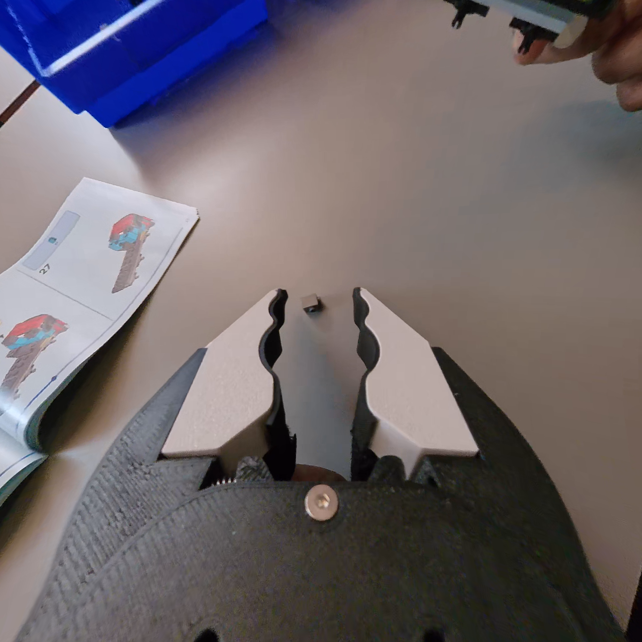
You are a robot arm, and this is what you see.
### How far away does the spot at (57, 506) sit from the point where this was shot? Answer in mm.
about 156 mm

### What's the z-distance of the spot at (471, 189) from the camera? Answer in mm.
about 172 mm

### Which is further off, the spot at (35, 51) or the spot at (98, 4)?
the spot at (98, 4)

### ok so the spot at (403, 260) and the spot at (250, 92), which one is further away from the camera in this shot
the spot at (250, 92)

### Need depth of the spot at (404, 209) from the camera. Answer in mm.
about 176 mm

### Could you tell me how far apart the spot at (403, 260) and the spot at (404, 209) really are? Answer in mm.
about 38 mm

